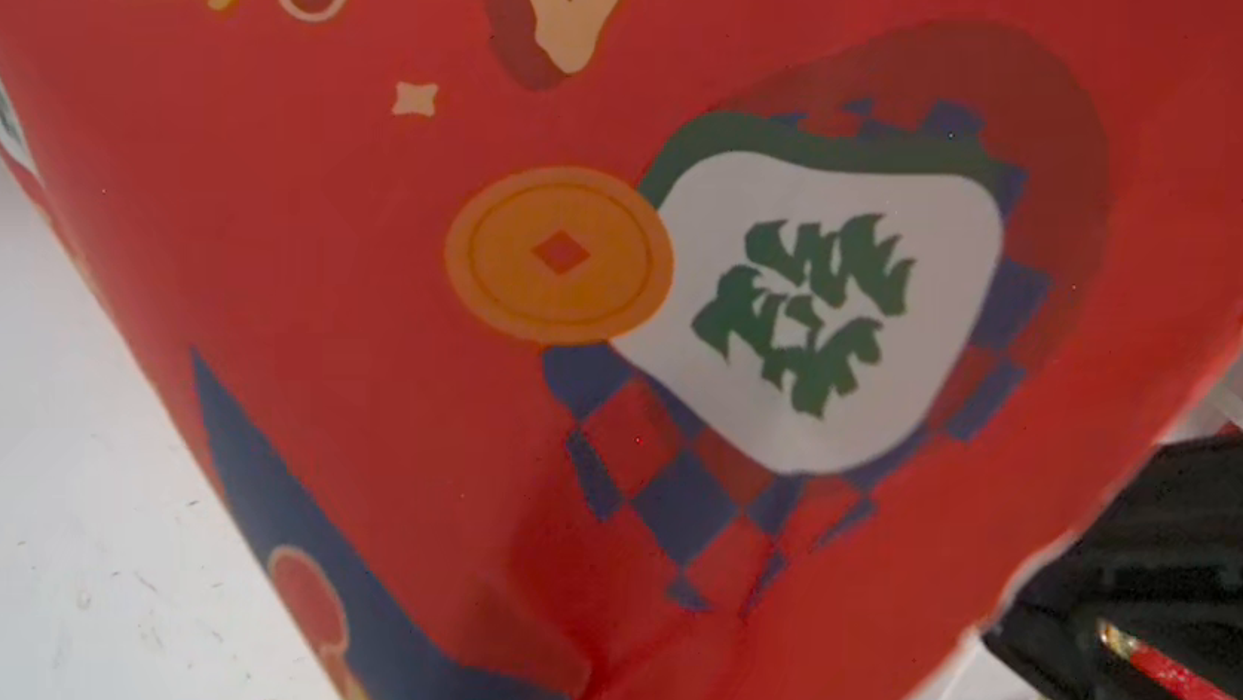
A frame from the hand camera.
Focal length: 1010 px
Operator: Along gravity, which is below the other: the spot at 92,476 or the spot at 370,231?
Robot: It's the spot at 92,476.
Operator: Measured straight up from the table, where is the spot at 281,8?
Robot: It's 15.6 cm up.
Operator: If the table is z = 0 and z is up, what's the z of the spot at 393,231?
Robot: It's 17.1 cm up.
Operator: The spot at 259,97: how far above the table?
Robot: Its height is 15.9 cm.
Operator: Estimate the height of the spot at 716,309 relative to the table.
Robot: It's 18.9 cm up.
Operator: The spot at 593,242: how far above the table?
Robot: It's 18.2 cm up.
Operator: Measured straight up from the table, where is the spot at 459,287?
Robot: Its height is 17.7 cm.
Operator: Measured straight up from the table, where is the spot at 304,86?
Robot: Its height is 16.1 cm.
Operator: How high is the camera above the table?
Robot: The camera is at 29.4 cm.
